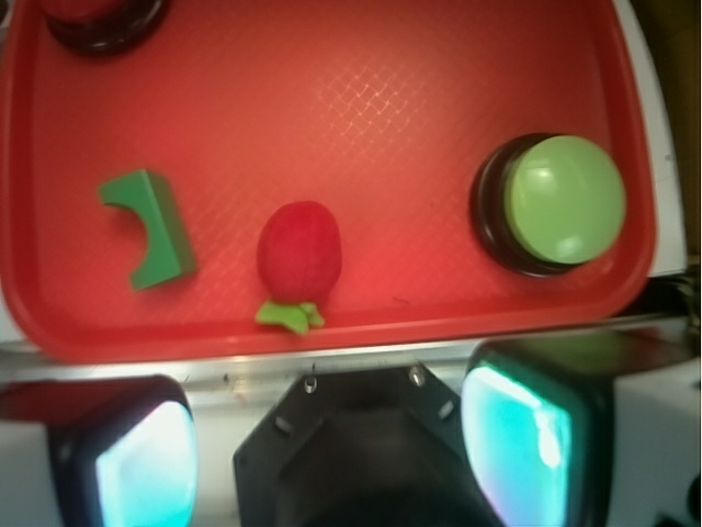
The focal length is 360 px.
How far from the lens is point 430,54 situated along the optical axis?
21.9cm

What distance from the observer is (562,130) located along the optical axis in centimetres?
22.3

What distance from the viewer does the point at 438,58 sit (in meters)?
0.219

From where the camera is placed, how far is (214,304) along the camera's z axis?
21.5cm

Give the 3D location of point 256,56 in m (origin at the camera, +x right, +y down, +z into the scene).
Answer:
(-0.047, -0.129, 0.215)

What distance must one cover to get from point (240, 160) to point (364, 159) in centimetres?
7.4

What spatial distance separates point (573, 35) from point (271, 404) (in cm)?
30.8

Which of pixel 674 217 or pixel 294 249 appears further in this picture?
pixel 674 217

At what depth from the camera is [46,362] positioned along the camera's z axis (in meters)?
0.209

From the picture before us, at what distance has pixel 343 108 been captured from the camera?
21.7cm

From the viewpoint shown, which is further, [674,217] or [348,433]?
[674,217]

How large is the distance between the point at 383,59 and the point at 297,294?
0.503 ft

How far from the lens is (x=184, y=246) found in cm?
20.3

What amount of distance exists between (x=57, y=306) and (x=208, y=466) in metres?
0.134

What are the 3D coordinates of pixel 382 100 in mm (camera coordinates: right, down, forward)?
(30, -102, 218)

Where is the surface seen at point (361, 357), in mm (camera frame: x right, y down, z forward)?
(16, 51, 209)

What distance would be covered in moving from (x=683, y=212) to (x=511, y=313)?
0.165 m

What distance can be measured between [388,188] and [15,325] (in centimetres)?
23.6

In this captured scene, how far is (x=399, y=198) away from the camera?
218mm

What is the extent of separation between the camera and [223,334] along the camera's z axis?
0.679 feet
